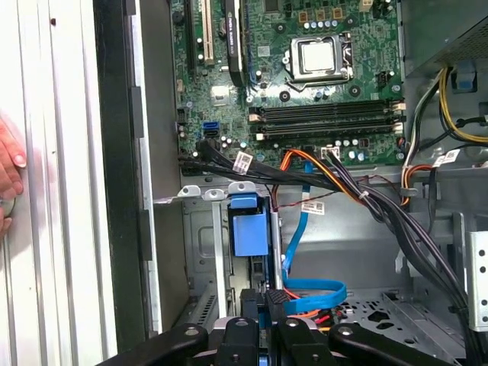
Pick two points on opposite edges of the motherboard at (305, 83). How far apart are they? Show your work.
Actual span ≈ 24.6 cm
Endpoints: (175, 83), (401, 83)
Span in pixels = 401 - 175 = 226 px
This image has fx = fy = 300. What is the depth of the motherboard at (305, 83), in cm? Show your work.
Distance = focal length · actual span / span in pixels = 300 · 24.6 / 226 = 32.7 cm
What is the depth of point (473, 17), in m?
0.224
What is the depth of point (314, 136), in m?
0.322
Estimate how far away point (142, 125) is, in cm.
18.6
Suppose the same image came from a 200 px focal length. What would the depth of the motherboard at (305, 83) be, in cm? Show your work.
Distance = focal length · actual span / span in pixels = 200 · 24.6 / 226 = 21.8 cm
